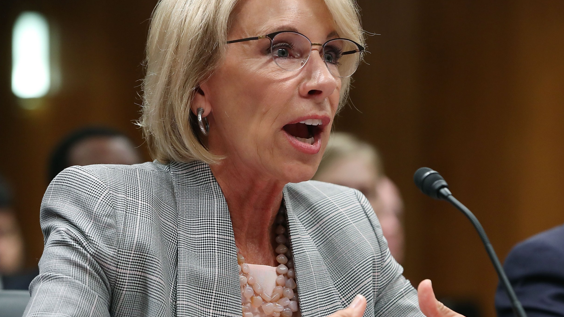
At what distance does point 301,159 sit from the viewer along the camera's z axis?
2416 millimetres

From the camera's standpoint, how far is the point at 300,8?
2484 millimetres

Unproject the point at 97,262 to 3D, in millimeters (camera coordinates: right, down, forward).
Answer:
(-322, 182, 2032)

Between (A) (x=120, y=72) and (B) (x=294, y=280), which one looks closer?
(B) (x=294, y=280)

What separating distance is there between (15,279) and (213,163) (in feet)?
10.6

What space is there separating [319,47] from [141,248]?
656mm

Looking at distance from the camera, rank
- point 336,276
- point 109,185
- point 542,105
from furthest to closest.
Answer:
point 542,105 → point 336,276 → point 109,185

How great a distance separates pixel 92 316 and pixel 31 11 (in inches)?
289

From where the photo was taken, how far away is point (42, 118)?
907 centimetres

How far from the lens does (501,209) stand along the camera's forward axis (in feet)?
30.6

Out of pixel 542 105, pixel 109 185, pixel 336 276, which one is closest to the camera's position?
pixel 109 185

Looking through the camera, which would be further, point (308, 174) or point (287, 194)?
point (287, 194)

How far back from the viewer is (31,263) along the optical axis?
348 inches

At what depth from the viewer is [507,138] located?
9.29 m

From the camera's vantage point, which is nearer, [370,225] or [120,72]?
[370,225]

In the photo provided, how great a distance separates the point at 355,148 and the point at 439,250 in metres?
4.54

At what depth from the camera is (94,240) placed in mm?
2034

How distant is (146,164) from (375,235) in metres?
0.63

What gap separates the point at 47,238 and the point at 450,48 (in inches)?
310

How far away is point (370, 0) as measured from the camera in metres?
9.69

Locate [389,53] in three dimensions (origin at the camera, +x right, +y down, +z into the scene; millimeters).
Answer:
(913, -893, 9920)

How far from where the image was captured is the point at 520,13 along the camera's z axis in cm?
907

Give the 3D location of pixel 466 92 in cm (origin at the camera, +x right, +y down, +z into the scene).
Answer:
(152, -54, 956)
